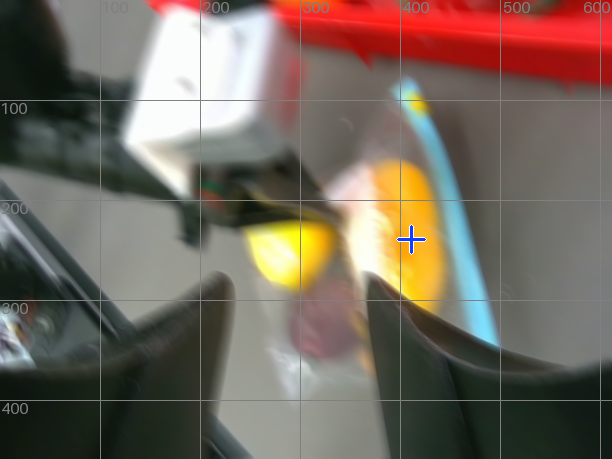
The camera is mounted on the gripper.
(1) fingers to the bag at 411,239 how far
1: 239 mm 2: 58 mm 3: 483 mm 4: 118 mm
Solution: 4
